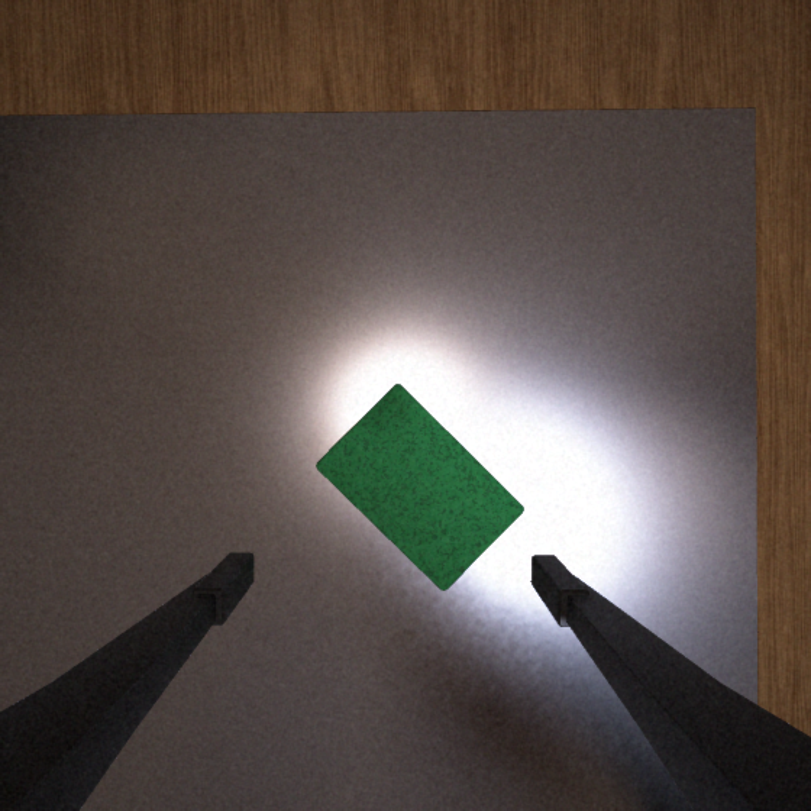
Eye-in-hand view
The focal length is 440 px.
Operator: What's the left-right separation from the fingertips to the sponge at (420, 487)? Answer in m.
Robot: right 0.014
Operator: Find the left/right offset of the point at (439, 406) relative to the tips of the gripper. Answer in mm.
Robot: right 28
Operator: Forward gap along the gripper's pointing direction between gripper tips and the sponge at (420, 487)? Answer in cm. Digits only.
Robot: 11.7
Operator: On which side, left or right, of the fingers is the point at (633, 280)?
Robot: right
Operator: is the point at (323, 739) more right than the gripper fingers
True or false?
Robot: False.
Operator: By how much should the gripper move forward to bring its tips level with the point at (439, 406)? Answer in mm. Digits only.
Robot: 157
